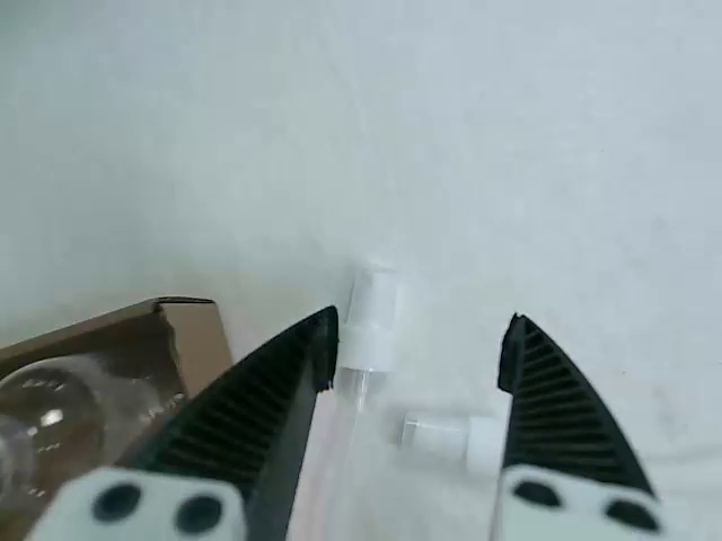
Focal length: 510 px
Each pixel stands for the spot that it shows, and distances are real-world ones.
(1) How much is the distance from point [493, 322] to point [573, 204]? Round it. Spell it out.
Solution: seven centimetres
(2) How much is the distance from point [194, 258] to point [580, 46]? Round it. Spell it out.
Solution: twenty-two centimetres
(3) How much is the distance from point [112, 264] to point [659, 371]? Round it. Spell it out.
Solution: twenty-six centimetres
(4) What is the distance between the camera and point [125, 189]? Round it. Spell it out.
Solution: twenty-seven centimetres
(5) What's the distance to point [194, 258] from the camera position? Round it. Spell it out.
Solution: twenty-five centimetres
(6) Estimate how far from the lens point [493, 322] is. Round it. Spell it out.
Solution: twenty-three centimetres
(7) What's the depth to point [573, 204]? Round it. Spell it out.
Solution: twenty-four centimetres
